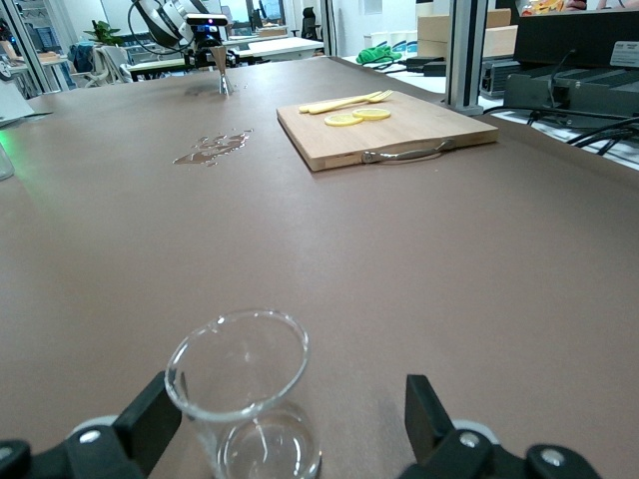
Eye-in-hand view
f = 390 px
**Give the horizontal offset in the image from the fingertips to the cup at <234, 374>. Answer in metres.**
left: 0.031 m

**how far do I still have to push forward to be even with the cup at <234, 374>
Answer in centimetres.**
about 1.8 cm

